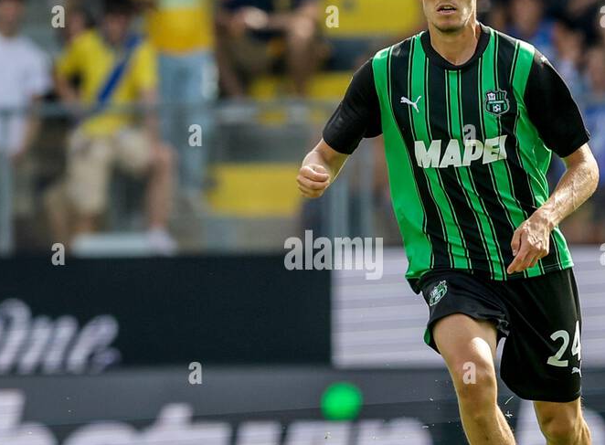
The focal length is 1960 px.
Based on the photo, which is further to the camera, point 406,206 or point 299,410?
point 299,410

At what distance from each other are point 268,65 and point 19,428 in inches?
142

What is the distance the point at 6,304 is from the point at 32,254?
1.53 feet

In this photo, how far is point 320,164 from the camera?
27.3 feet

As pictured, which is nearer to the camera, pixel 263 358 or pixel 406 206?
pixel 406 206

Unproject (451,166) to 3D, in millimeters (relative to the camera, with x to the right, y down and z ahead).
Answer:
(634, -238, 8374)

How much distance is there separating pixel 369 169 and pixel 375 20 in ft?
9.69

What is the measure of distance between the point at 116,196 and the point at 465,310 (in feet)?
21.5

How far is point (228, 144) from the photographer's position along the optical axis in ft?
46.4

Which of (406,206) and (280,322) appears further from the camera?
(280,322)

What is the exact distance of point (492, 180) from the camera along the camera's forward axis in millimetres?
8345

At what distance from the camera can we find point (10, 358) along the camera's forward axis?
14.8 m

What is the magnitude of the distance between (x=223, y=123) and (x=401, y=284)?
1.79 m

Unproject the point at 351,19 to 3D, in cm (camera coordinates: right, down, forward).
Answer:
(41, -172, 1667)

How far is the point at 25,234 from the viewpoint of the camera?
14487 mm

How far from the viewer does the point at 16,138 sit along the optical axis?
567 inches

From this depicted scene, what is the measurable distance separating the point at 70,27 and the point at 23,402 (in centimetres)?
339

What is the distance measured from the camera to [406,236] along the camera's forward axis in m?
8.54

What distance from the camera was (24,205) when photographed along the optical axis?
47.4ft

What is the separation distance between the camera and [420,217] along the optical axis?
334 inches

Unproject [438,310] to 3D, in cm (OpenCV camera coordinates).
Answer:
(57, 37, 819)
